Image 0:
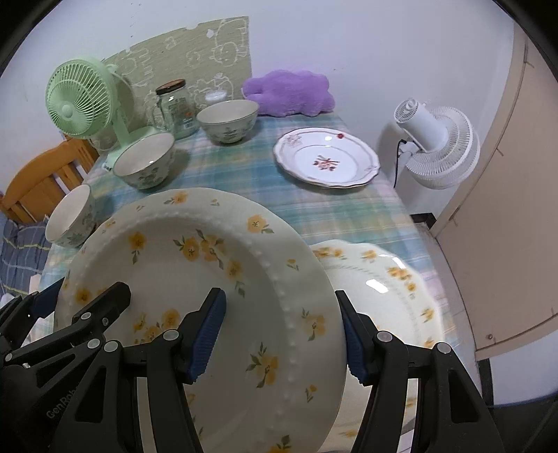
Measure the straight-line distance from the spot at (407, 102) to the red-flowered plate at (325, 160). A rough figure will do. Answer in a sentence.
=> I'd say 14 inches.
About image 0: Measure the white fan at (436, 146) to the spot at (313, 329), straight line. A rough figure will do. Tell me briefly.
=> Looks like 25 inches.
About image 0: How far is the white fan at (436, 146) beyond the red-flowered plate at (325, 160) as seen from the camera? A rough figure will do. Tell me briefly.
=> Around 3 inches deeper.
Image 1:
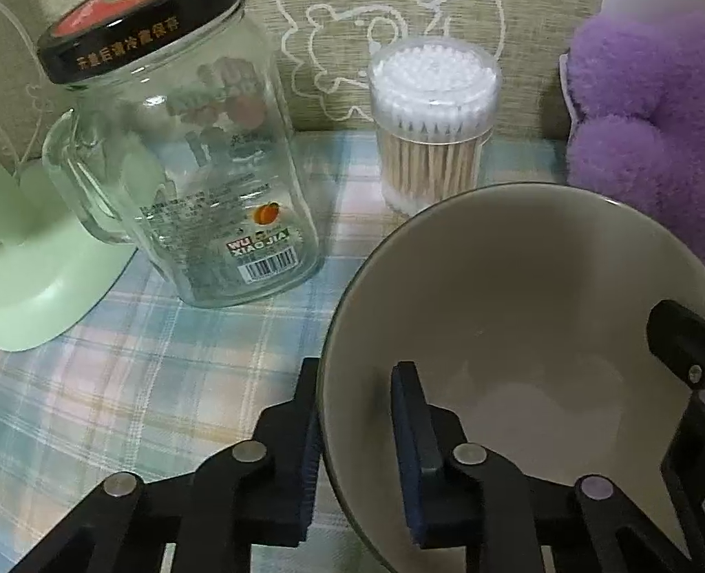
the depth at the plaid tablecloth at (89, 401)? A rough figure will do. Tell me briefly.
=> About 7 inches from the camera.
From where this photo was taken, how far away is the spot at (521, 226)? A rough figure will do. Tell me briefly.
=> Maybe 5 inches.
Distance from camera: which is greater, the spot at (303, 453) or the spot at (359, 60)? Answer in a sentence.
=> The spot at (359, 60) is the more distant one.
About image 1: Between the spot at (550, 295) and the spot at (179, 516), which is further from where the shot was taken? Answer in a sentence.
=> The spot at (550, 295), it's more distant.
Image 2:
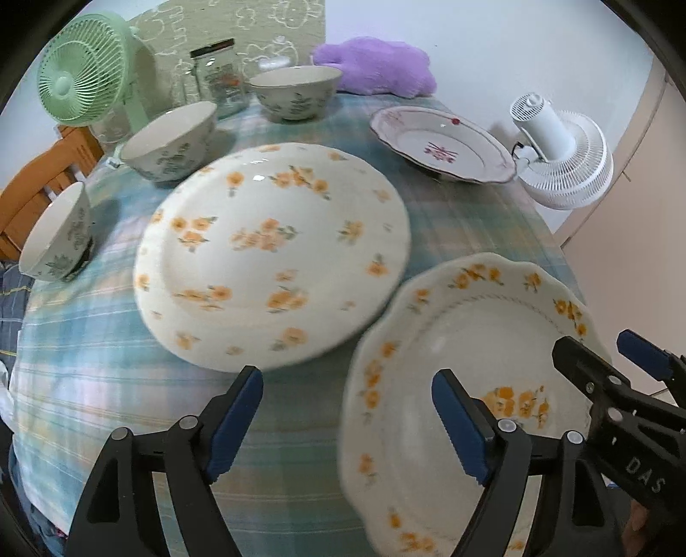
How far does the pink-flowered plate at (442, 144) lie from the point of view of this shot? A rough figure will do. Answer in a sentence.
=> It's roughly 11 inches from the lens.
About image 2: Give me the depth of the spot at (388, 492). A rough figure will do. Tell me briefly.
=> About 4 inches from the camera.
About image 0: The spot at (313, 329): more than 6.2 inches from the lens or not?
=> no
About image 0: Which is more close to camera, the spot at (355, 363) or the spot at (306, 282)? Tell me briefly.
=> The spot at (355, 363), I think.
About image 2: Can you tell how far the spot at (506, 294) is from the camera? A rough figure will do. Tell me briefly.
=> About 6 inches from the camera.
